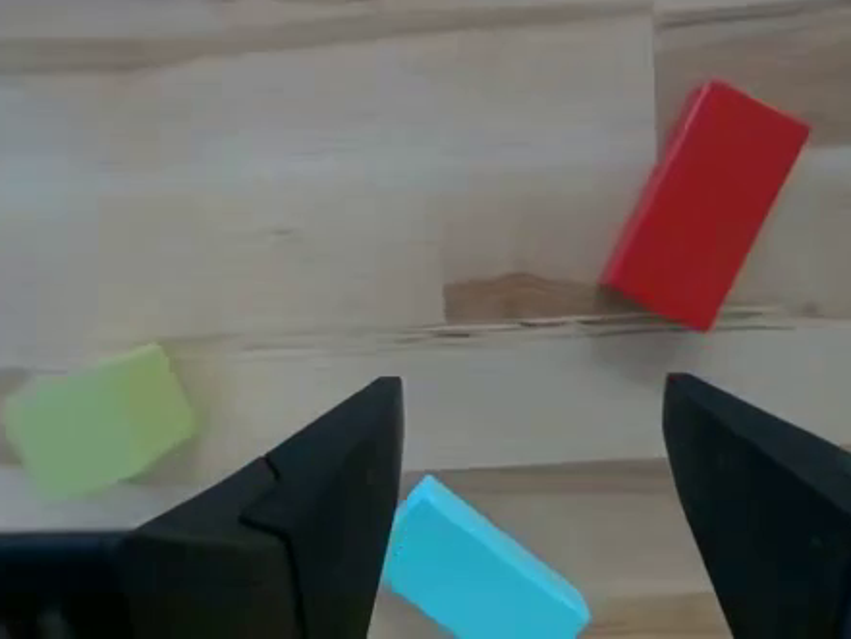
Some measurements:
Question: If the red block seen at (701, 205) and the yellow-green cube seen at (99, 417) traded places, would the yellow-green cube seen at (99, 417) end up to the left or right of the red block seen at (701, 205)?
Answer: right

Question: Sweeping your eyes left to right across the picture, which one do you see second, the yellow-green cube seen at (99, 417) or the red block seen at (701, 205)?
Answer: the red block

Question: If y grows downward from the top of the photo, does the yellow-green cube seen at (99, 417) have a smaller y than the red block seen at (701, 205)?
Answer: no

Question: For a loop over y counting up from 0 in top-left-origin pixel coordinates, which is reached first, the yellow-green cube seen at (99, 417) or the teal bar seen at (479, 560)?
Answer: the yellow-green cube

